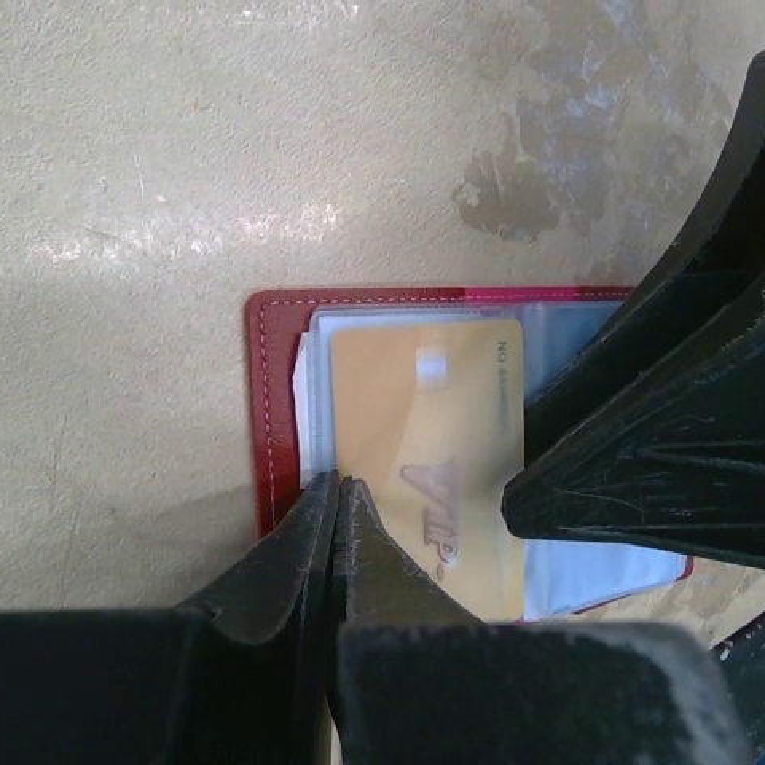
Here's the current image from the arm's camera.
For alignment with the gold card located at x=429, y=394, would you move the gripper left or right? Answer in JSON.
Answer: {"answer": "right"}
fingertips to the gold card located at x=429, y=394, forward component along the gripper's axis only in cm? Answer in JSON.
Answer: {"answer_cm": 2}
